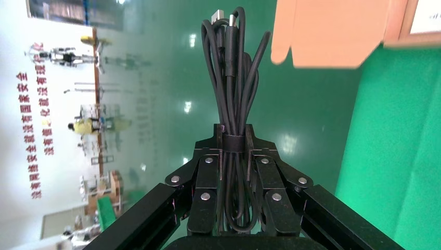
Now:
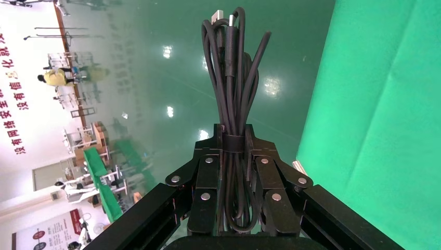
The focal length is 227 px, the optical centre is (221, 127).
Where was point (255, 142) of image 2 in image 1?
on the gripper
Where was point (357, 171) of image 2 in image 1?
out of view
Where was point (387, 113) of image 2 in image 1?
[414, 205]
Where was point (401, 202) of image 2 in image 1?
out of view
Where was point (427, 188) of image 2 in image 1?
out of view
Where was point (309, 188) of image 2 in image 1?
on the gripper
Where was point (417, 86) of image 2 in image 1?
out of view
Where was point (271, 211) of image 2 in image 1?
on the gripper
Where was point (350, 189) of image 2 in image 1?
out of view
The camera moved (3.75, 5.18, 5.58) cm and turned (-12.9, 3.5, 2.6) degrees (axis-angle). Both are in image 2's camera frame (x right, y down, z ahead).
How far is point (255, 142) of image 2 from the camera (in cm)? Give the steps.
Same point in image 1: it moves with the camera, so can't triangulate
Depth: about 14.4 cm
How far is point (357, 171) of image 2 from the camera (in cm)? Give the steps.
Same point in image 1: out of view, so can't triangulate
Depth: about 43.2 cm
